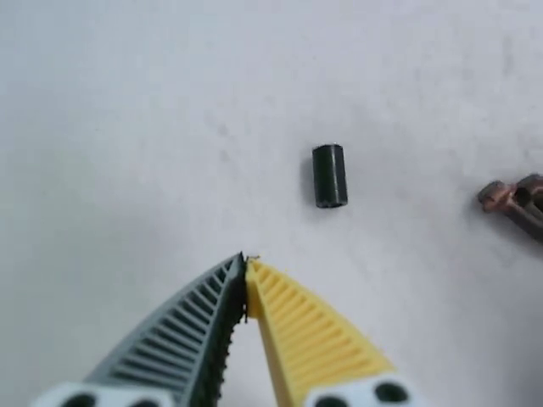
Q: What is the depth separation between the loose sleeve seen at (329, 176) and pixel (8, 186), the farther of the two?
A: It's 4.8 centimeters farther away.
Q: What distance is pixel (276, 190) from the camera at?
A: Close to 23.6 centimeters.
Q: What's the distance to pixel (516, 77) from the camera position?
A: Around 23.1 centimeters.
